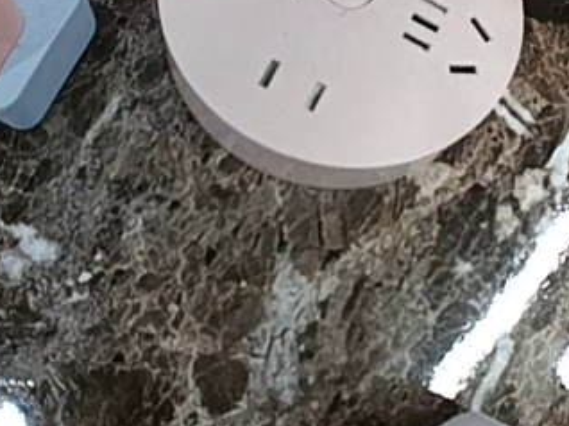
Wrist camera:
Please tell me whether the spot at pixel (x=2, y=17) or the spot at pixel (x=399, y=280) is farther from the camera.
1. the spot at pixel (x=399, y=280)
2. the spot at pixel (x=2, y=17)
1.
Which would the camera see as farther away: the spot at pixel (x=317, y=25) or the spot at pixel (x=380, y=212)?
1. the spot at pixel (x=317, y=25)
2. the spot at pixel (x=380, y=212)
2.
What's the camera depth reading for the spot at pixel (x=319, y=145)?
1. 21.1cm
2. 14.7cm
2.
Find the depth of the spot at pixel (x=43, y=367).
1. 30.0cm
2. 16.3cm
2.
